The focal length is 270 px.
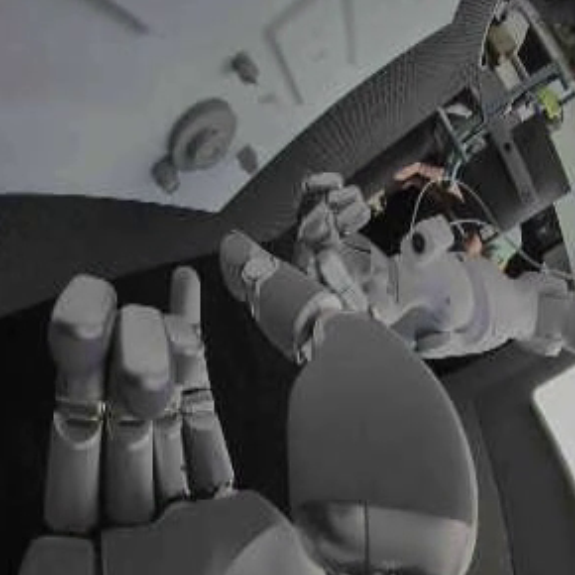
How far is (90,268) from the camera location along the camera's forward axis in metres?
0.253

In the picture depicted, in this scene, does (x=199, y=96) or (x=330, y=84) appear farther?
(x=330, y=84)

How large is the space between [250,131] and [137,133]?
125 millimetres

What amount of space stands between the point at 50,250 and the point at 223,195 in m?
0.220

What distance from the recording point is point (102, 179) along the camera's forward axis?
0.167 m

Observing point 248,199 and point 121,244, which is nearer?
point 121,244

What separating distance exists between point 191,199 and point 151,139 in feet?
0.401

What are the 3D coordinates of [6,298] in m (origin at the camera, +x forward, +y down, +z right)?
(0.163, -0.004, -0.264)

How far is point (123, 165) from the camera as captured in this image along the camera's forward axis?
17.6 centimetres

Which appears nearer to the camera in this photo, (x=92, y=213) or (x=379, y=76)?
(x=92, y=213)

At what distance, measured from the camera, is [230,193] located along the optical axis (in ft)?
1.177

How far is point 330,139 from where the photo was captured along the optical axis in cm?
41.7

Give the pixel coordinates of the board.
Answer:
(6, 86)

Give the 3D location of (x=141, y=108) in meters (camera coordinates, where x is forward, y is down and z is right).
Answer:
(0.147, -0.099, -0.090)

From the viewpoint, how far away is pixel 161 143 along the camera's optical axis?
0.188 m

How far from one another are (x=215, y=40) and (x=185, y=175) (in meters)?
0.127

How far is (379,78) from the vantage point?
1.046 ft

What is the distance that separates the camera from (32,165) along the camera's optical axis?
0.109 m
